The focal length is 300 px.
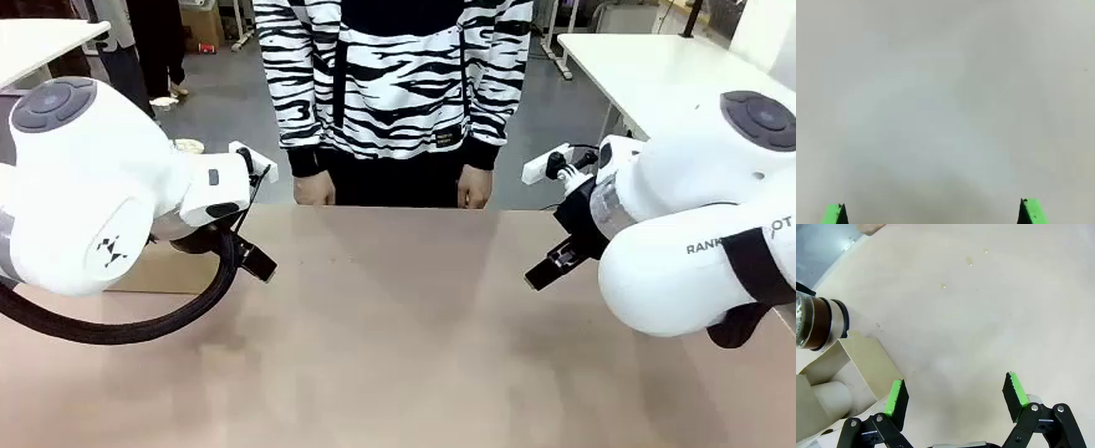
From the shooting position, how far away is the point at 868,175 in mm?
239

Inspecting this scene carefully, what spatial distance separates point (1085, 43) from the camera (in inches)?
12.27

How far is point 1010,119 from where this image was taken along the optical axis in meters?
0.275

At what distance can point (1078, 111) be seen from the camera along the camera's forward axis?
294mm

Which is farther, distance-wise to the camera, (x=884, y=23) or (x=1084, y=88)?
(x=1084, y=88)

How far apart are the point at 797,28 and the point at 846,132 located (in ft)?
0.353

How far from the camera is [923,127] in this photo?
25.5cm

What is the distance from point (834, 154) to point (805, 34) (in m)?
0.111

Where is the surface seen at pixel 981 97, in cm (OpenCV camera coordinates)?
(3.3, -1.3, 27.2)

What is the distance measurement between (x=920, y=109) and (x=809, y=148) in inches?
3.92

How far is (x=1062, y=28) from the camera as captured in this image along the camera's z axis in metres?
0.308

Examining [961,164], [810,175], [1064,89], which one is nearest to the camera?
[810,175]

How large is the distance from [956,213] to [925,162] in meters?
0.051

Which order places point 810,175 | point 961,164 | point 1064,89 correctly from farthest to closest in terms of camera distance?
point 1064,89 → point 961,164 → point 810,175

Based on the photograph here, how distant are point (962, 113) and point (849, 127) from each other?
0.322ft

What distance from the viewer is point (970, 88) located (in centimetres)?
27.1

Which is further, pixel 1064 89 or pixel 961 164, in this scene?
pixel 1064 89

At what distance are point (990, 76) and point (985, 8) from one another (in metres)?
0.071

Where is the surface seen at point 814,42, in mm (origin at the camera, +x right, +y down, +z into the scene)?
(-114, -63, 247)

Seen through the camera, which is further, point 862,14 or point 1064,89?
point 1064,89

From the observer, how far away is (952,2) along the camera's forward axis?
283 mm

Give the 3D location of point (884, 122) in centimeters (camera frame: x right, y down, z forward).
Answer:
(-5.0, 0.8, 24.9)

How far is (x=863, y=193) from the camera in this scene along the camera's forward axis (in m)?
0.235
